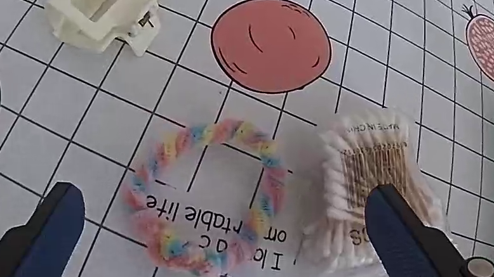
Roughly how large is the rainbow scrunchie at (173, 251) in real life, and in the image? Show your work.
Real size ≈ 6.2 cm
Opposite edges: (175, 134), (247, 259)
Size in the image = √((247 − 175)² + (259 − 134)²) = 144 px
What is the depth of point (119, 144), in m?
0.173
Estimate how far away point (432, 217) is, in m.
0.159
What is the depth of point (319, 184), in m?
0.185
